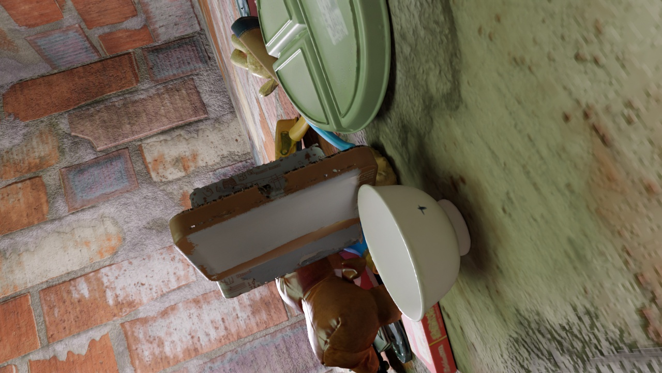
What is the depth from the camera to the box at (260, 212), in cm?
50.0
